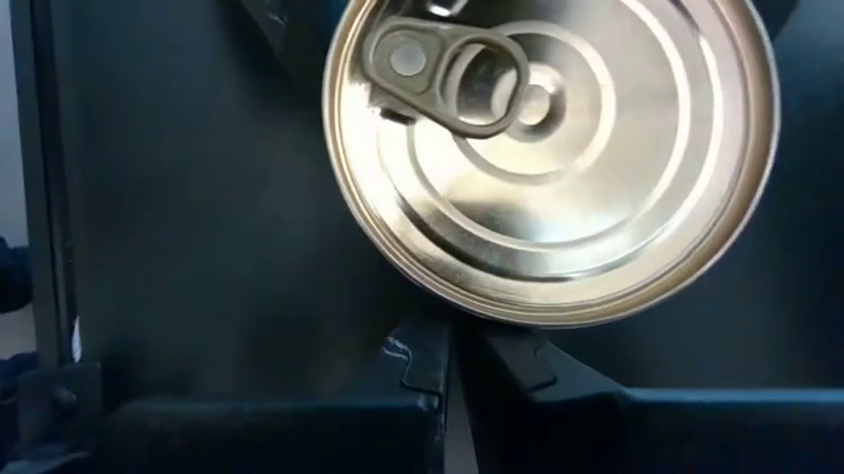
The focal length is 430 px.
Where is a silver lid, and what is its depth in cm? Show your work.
Position in the image: (555, 221)
Endpoints: (334, 163), (770, 163)
Size in the image = 770 - 334 = 436 px
Actual size: about 8.5 cm
Distance = focal length * actual size / size in the image = 430 * 8.5 / 436 = 8.4 cm
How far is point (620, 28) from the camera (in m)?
0.092
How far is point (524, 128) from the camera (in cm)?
9.7
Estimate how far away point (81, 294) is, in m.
0.124
